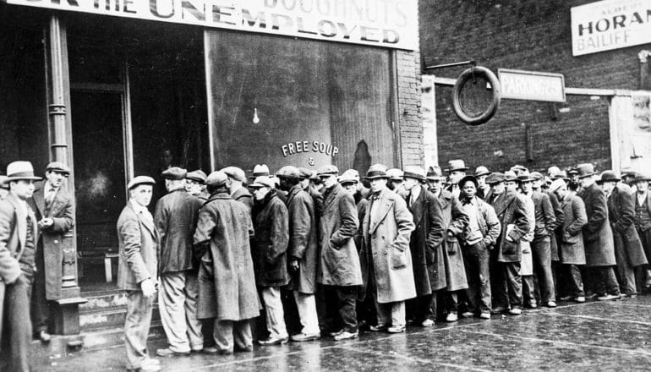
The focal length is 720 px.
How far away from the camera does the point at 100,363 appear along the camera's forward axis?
23.7 feet

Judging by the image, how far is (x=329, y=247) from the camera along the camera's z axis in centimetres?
859

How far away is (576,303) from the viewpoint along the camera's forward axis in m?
11.0

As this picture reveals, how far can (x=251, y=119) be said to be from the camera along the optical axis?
33.7 ft

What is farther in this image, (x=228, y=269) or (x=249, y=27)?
(x=249, y=27)

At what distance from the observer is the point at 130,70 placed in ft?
36.6

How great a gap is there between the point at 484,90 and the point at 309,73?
2.89 metres

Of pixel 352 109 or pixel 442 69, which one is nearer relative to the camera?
pixel 352 109

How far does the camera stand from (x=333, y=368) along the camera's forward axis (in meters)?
6.80

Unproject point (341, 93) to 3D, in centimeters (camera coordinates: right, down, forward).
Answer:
(25, -145, 1134)

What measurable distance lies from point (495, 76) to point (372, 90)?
1968 millimetres

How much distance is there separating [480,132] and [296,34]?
9032 millimetres

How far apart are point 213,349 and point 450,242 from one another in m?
3.51

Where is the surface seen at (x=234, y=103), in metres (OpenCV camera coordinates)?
(-1.27, -1.15, 10.08)

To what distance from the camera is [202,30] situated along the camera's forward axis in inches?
388

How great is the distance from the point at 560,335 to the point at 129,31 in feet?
23.2

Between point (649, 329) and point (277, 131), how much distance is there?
219 inches

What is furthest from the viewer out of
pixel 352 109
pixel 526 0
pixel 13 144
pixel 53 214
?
pixel 526 0

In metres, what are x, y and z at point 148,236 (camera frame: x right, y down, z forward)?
(-1.75, 0.50, 7.14)

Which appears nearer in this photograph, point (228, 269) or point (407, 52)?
point (228, 269)

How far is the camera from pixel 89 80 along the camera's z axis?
10734 millimetres

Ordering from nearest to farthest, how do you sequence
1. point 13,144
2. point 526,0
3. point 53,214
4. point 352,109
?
1. point 53,214
2. point 13,144
3. point 352,109
4. point 526,0

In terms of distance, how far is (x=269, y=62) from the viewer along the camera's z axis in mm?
10523
